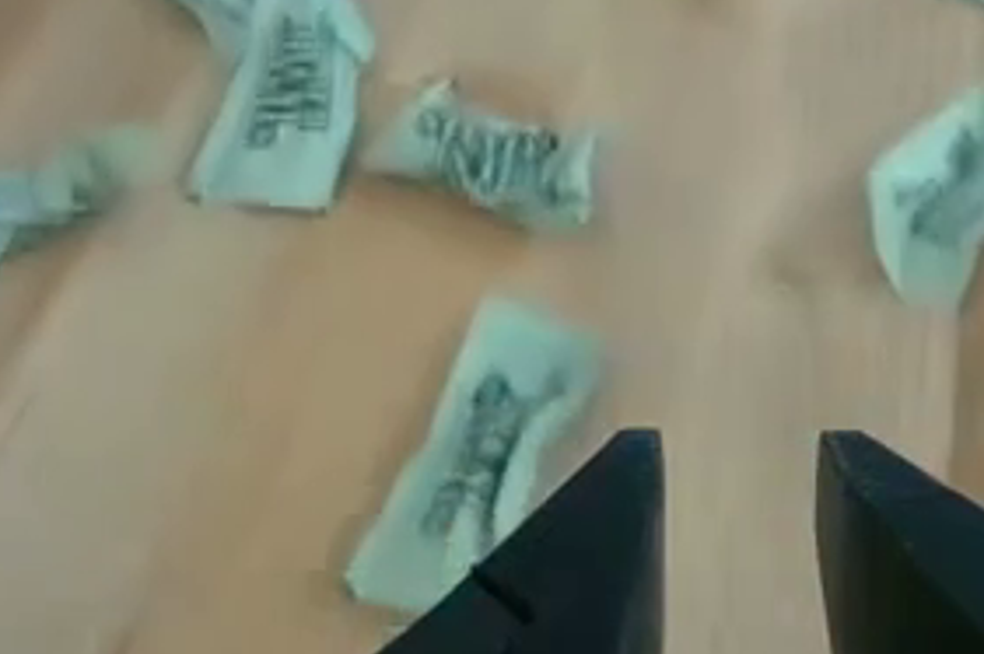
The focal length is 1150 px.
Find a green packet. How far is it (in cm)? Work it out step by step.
Position in the image: (527, 368)
Opposite edges: (405, 609), (552, 319)
Size in the image = √((552 − 405)² + (609 − 319)²) = 325 px
Actual size ≈ 5.9 cm
Distance = focal length × actual size / size in the image = 1150 × 5.9 / 325 = 20.9 cm
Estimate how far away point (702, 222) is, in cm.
23.0
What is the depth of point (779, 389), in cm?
20.8
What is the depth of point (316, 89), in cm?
24.5
